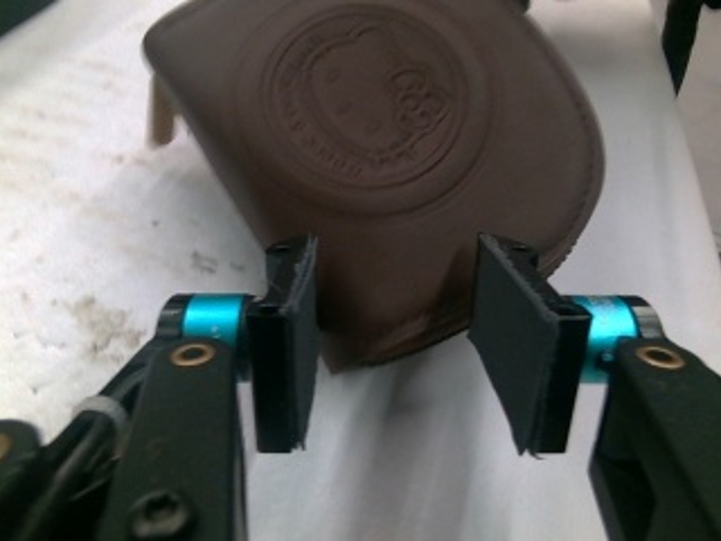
Please tell me the depth of the spot at [508, 194] as seen from the camera.
a. 5.4 centimeters
b. 11.4 centimeters
c. 7.9 centimeters
b

Please tell me the depth of the spot at [553, 303] as seen from the camera.
a. 7.6 centimeters
b. 15.0 centimeters
a

Please tell me the depth of the spot at [697, 273] as seen from the camera.
a. 75.1 centimeters
b. 35.8 centimeters
c. 17.0 centimeters
d. 157.7 centimeters
c

Please tell me the depth of the spot at [201, 163] as seen from the camera.
a. 31.3 centimeters
b. 8.6 centimeters
c. 16.4 centimeters
c

Please tell me the depth of the spot at [190, 113] as seen from the camera.
a. 2.7 centimeters
b. 11.5 centimeters
c. 23.9 centimeters
d. 5.5 centimeters
b

